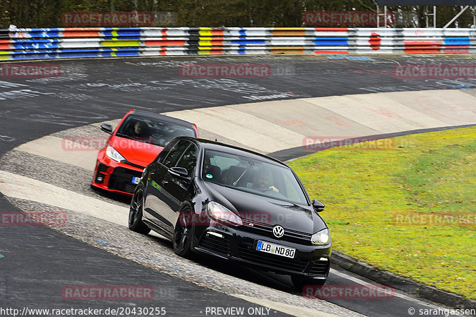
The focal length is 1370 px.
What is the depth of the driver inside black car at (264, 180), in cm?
1787.5
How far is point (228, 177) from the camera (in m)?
17.562
